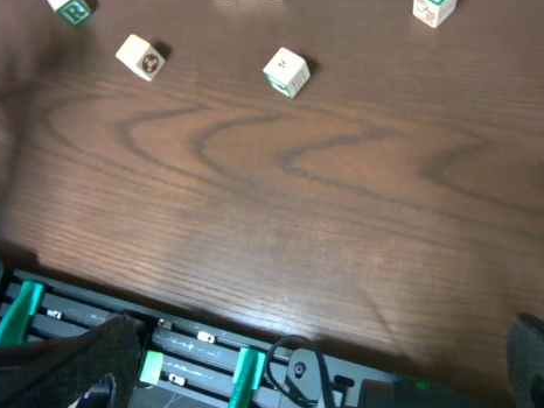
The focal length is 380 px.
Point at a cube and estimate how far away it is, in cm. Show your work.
Location: (285, 71)
Endpoints: (271, 59), (303, 85)
Apparent span = √((303 - 271)² + (85 - 59)²) = 41 px
True span ≈ 3.8 cm
Depth = focal length · true span / apparent span = 380 · 3.8 / 41 = 35.2 cm
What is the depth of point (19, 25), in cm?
48.3
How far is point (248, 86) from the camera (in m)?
0.396
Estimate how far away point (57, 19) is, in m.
0.472
